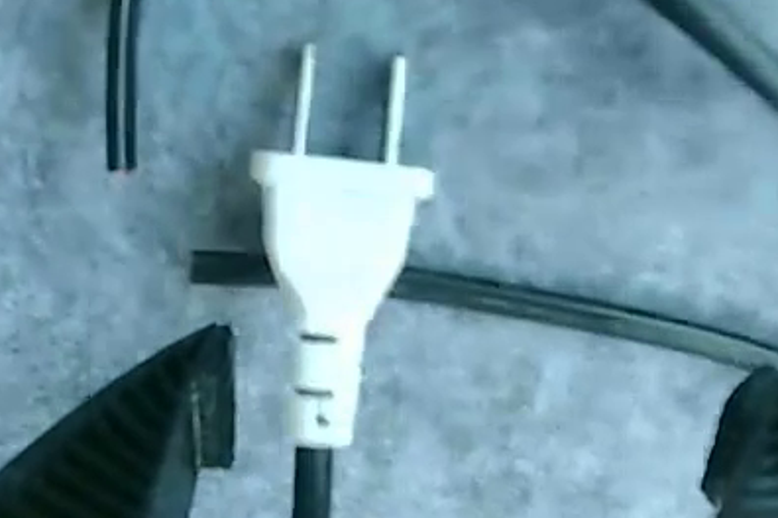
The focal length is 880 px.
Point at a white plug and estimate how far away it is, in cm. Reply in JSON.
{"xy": [338, 214], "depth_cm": 11.8}
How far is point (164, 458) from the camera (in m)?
0.100
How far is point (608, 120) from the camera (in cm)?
13.2
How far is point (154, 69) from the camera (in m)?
0.123
